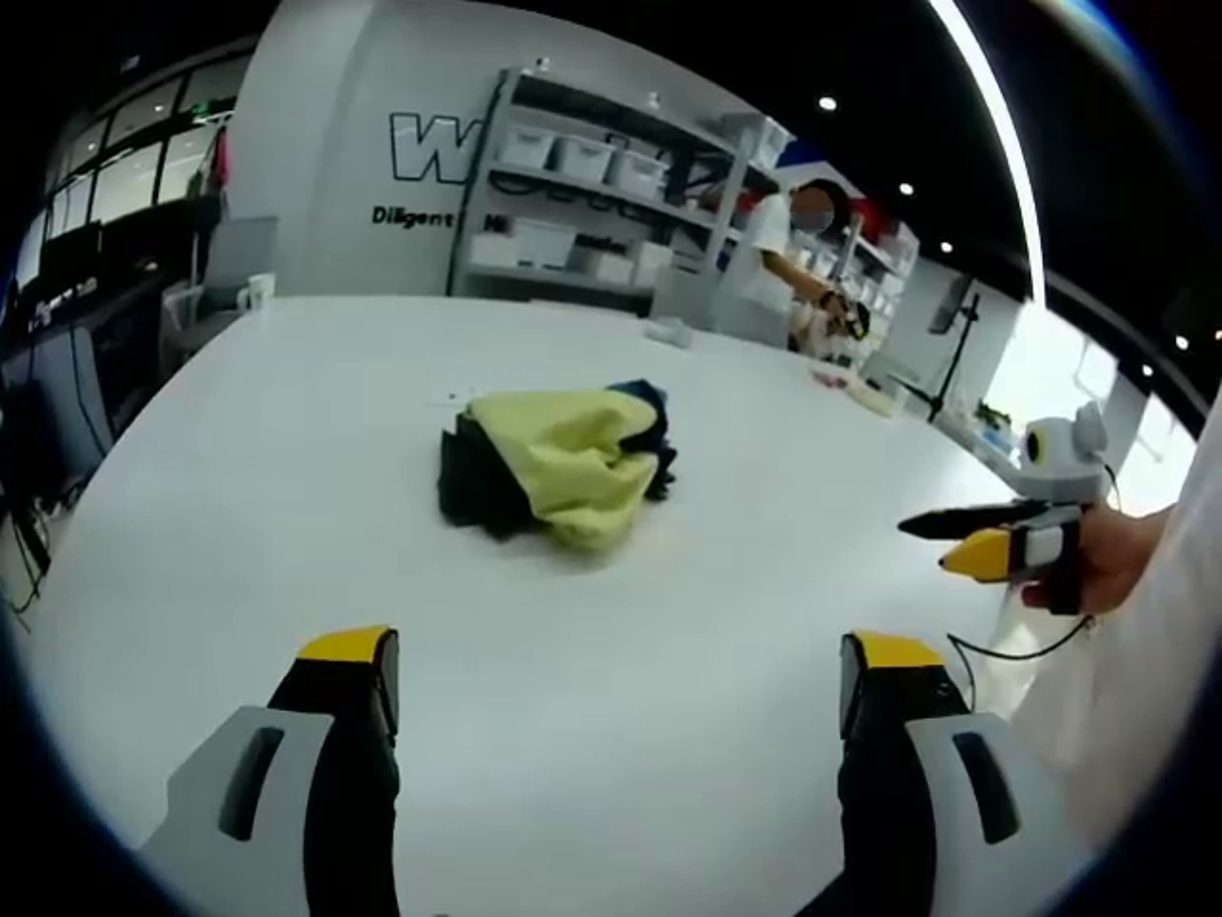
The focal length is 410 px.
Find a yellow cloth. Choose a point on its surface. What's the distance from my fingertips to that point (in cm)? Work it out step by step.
Where the fingertips would meet: pixel (611, 614), depth ≈ 12.4 cm
Yellow cloth: pixel (558, 438), depth ≈ 30.7 cm
Forward = object depth − fingertip depth = 30.7 − 12.4 = 18.3 cm
Right of the fingertips ≈ -4.4 cm
Down from the fingertips ≈ -6.5 cm
Total distance = √(forward² + right² + down²) = √(18.3² + (-4.4)² + (-6.5)²) = 19.9 cm
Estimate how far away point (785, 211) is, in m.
1.332
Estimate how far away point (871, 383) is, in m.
1.657
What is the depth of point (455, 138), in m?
1.761
